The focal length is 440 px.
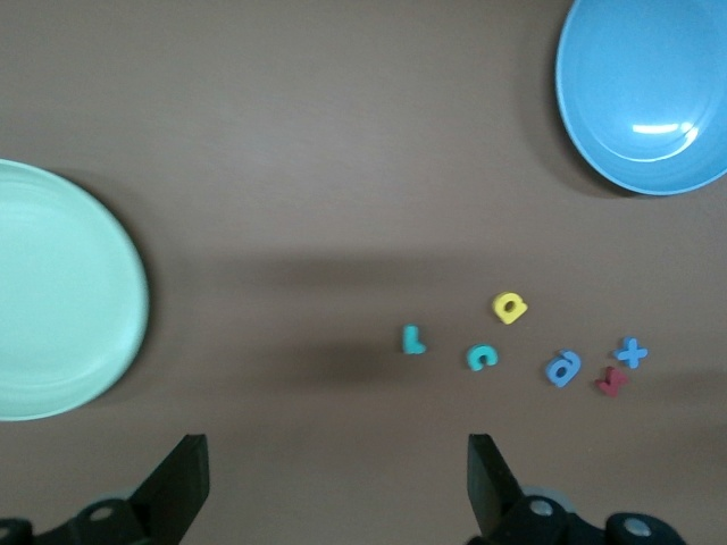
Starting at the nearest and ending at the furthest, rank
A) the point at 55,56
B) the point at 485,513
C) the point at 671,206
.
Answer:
the point at 485,513 < the point at 55,56 < the point at 671,206

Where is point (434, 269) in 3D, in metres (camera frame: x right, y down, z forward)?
(0.059, -0.007, 0.385)

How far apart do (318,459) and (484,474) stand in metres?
0.309

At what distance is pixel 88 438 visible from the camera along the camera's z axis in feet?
1.236

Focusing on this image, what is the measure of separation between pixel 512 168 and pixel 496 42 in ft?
0.337

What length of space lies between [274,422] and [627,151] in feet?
1.292

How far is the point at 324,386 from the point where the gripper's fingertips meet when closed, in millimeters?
232

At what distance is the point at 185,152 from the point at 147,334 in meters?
0.153

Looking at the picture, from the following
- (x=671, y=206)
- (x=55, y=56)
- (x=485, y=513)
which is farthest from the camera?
(x=671, y=206)

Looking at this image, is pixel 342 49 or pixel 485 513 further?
pixel 342 49

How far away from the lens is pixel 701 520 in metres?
0.465

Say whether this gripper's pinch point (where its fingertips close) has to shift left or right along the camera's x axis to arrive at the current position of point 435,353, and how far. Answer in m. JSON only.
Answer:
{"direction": "right", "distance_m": 0.072}

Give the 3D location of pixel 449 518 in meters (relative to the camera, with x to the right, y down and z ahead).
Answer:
(0.081, 0.237, 0.430)

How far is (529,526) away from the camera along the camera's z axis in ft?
0.319

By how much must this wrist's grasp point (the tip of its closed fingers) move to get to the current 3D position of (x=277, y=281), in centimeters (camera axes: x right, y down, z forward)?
(-6.5, -5.9, 20.7)

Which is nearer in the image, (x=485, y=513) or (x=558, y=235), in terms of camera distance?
(x=485, y=513)

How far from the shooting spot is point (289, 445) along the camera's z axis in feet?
1.307

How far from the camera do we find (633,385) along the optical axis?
0.427 meters

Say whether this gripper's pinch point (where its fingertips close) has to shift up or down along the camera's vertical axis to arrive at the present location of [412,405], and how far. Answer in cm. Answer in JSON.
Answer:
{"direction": "down", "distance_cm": 5.6}

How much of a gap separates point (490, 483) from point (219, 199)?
1.000 ft

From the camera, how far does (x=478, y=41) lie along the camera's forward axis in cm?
35.6

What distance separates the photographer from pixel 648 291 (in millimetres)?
411

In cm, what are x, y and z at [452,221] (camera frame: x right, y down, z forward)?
(7.4, -4.8, 37.9)

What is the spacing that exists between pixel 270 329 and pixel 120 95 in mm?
217

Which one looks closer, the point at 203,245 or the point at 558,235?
the point at 203,245

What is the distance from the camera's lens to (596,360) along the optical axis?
418 mm

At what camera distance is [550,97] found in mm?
370
